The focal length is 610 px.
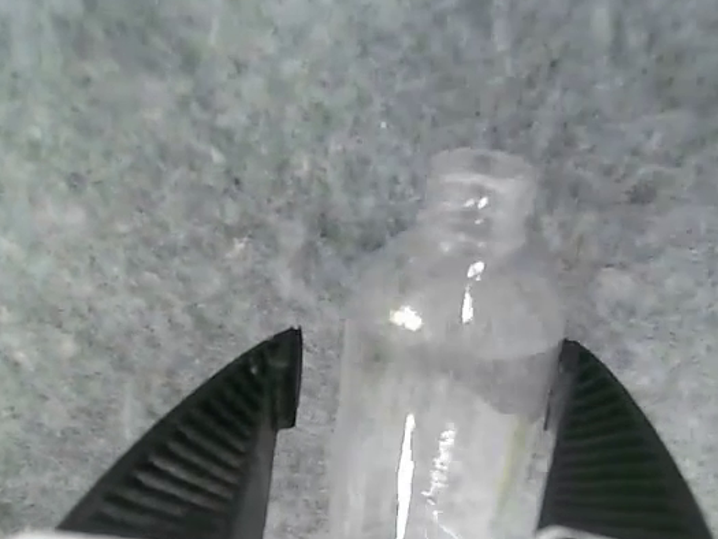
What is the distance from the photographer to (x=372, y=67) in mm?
119

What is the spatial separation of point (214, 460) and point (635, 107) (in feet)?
0.33

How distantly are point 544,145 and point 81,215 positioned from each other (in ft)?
0.33

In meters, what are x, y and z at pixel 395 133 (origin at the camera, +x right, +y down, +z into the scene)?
(0.008, -0.028, 0.124)

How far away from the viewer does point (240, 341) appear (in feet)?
0.49

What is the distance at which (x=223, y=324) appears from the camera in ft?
0.48

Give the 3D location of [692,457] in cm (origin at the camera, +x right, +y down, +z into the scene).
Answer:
(8.4, 4.7, 15.5)

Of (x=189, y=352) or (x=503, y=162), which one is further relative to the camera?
(x=189, y=352)

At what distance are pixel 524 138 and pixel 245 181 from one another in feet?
0.19

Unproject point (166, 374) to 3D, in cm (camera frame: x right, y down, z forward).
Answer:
(-4.7, 2.6, 15.4)

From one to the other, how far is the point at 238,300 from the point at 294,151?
1.52 inches

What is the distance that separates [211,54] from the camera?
0.394 feet

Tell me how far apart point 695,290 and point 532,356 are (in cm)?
4.3

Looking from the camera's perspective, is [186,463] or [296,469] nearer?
[186,463]

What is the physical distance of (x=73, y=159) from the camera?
0.429ft

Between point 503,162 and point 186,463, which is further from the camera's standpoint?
point 503,162

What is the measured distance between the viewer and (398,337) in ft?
0.41

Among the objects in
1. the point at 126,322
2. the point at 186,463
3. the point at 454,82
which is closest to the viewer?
the point at 186,463

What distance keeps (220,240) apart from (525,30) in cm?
7.6

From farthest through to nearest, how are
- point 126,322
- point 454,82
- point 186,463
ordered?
point 126,322
point 454,82
point 186,463

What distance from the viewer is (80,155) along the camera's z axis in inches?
5.13

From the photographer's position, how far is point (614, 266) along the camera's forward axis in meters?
0.13

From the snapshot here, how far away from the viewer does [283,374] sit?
11.9 centimetres
